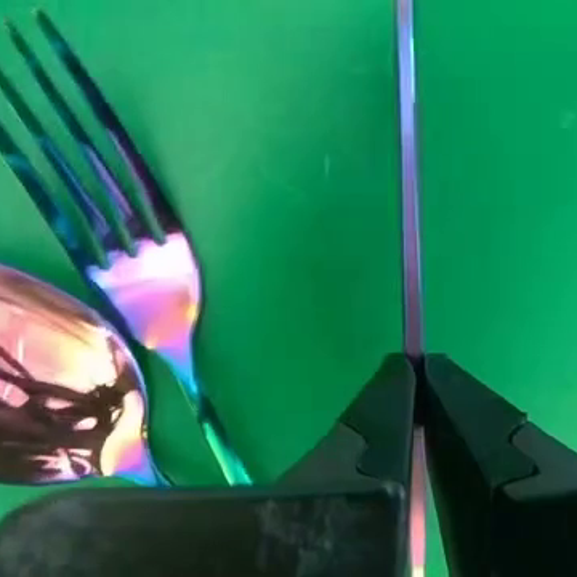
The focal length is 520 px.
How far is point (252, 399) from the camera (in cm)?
12.5
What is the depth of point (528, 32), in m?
0.127
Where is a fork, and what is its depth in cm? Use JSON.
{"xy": [117, 229], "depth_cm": 11.3}
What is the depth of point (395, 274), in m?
0.128
